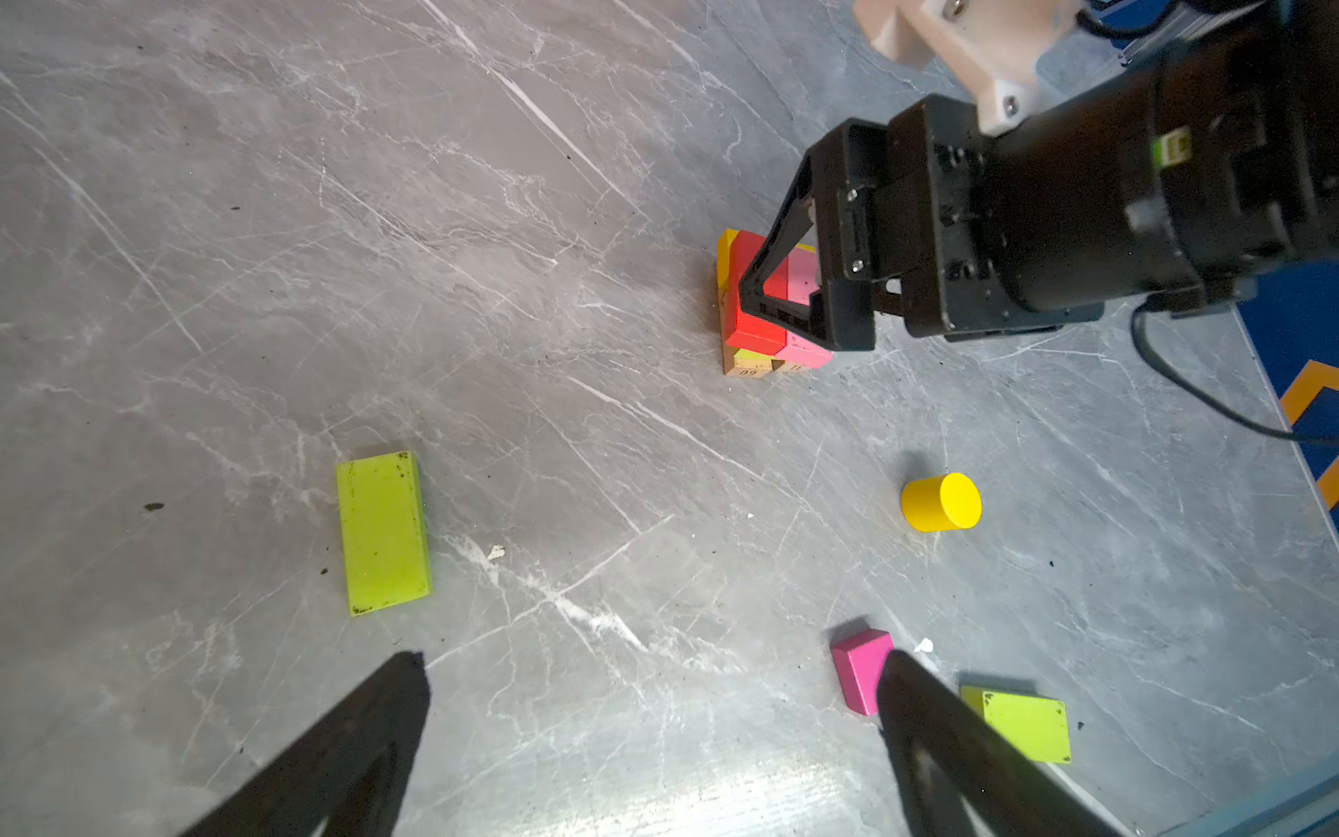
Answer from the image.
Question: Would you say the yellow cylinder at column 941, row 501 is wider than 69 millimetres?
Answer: no

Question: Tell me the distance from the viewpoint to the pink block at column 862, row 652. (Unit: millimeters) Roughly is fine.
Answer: around 247 millimetres

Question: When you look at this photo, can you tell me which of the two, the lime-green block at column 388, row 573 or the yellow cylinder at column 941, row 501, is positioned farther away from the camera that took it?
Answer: the yellow cylinder

